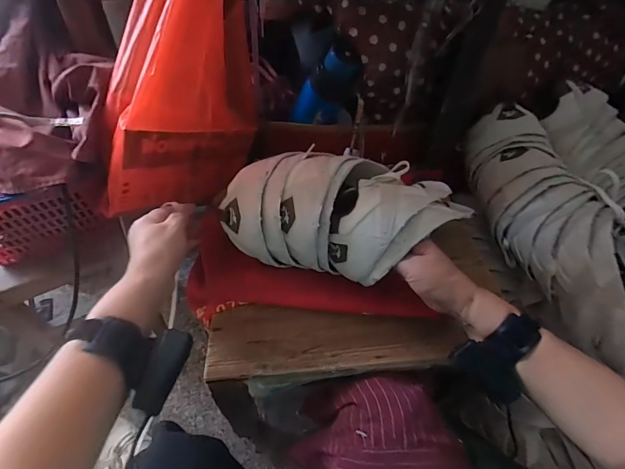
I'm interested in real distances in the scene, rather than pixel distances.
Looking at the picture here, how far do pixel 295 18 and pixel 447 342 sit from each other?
56.1 cm

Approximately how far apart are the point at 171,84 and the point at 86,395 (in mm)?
328

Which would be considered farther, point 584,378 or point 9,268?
point 9,268

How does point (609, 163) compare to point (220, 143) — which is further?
point (609, 163)

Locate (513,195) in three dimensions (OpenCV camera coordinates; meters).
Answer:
(0.317, -0.061, 0.567)

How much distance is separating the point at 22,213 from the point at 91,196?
3.28 inches

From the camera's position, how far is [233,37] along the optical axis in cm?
44.1

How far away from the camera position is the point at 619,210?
0.49m

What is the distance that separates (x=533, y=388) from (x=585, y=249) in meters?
0.24

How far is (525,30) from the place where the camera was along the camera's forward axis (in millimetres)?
584

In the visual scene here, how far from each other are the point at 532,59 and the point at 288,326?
0.56m

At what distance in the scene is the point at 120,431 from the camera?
747 millimetres

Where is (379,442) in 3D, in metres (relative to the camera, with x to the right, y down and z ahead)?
(0.074, 0.229, 0.397)

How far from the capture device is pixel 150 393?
307 millimetres

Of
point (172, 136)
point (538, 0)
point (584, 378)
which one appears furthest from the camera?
point (538, 0)

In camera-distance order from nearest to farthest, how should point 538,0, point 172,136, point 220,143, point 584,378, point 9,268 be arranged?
1. point 584,378
2. point 172,136
3. point 220,143
4. point 9,268
5. point 538,0

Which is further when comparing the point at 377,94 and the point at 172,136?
the point at 377,94

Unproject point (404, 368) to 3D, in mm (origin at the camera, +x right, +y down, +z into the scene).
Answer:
(115, 169, 454)

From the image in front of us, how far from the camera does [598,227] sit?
0.49 metres

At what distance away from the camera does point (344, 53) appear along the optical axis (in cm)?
51.3

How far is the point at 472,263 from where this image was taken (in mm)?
527

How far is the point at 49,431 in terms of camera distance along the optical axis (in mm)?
244

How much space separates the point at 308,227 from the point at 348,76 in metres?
0.26
